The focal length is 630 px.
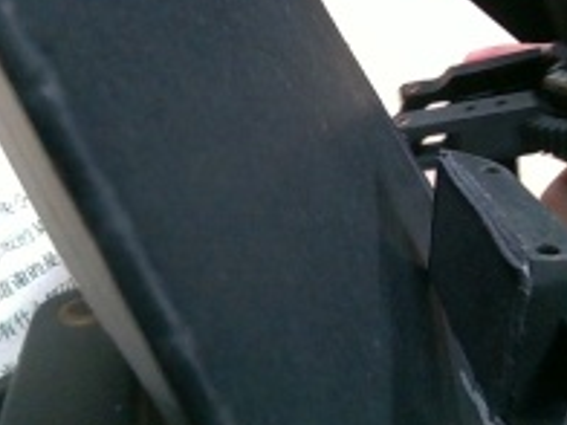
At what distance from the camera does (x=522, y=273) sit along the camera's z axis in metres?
0.073

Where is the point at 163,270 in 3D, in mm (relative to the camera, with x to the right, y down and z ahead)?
(-9, 4, 46)

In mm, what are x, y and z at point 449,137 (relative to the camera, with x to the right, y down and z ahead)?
(55, -25, 208)

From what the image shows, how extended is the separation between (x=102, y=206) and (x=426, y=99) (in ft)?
0.666

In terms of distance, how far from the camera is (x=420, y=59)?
0.376 m

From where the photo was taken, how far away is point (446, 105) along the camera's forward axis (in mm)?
225

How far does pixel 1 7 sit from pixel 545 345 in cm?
6.7

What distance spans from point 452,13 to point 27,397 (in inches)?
17.14

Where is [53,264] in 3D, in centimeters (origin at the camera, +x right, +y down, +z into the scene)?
(-6.8, 1.5, 18.7)

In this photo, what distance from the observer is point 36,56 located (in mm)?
42

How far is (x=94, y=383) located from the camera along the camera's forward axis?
0.203 ft

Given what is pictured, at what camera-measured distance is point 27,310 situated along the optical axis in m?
0.176

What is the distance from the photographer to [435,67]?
14.84 inches

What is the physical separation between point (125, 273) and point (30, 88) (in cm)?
1.4

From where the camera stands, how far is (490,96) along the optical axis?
0.223 metres

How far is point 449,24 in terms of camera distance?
0.426 metres
